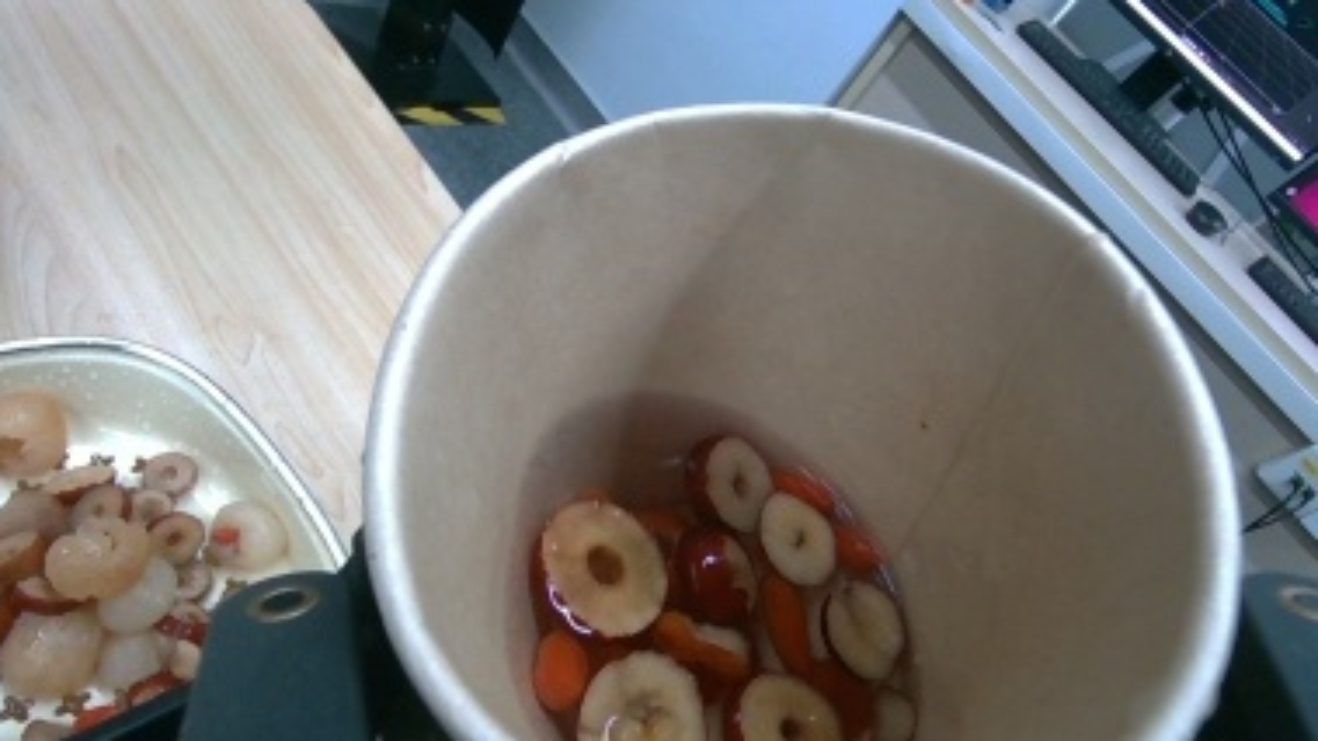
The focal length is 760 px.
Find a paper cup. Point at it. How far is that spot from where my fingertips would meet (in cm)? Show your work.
Where the fingertips would meet: pixel (743, 447), depth ≈ 11.2 cm
Paper cup: pixel (770, 273), depth ≈ 11.3 cm
Ahead = object depth − fingertip depth = 11.3 − 11.2 = 0.1 cm
Right of the fingertips ≈ 0.4 cm
Down from the fingertips ≈ -2.6 cm
Straight-line distance = √(ahead² + right² + down²) = √(0.1² + 0.4² + (-2.6)²) = 2.6 cm
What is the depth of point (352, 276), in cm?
45.4
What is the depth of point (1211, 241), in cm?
122.3
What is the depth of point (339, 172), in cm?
49.7
